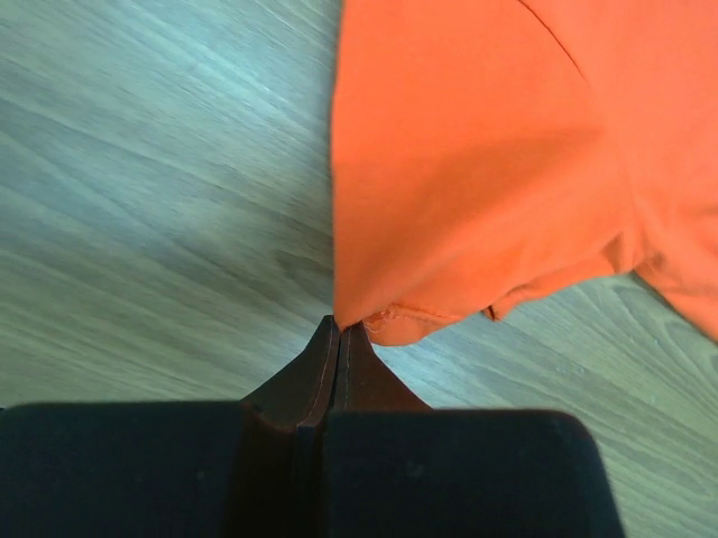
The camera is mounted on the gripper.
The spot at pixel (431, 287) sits 0.203 meters from the camera.
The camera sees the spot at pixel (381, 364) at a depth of 0.101 meters.
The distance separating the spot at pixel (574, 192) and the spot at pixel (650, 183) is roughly 0.046 meters.
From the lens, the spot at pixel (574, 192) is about 0.203 meters away.
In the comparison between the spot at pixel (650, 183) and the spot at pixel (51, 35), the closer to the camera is the spot at pixel (51, 35).
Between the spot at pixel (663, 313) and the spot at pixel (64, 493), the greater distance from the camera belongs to the spot at pixel (663, 313).
